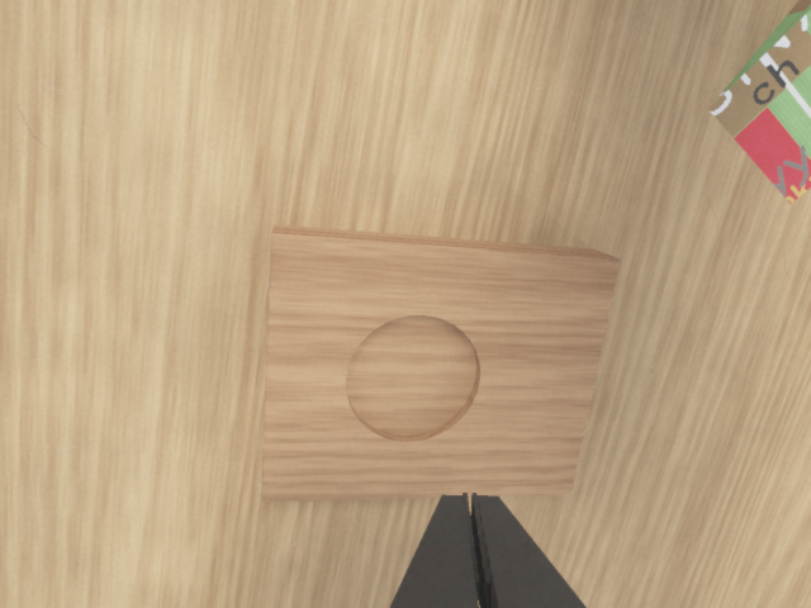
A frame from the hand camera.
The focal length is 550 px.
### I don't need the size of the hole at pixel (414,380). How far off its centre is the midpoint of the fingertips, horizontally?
About 3 mm

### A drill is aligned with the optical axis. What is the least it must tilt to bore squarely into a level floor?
About 19°

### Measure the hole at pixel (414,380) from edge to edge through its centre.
About 42 mm

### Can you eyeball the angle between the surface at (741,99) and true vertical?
About 76°

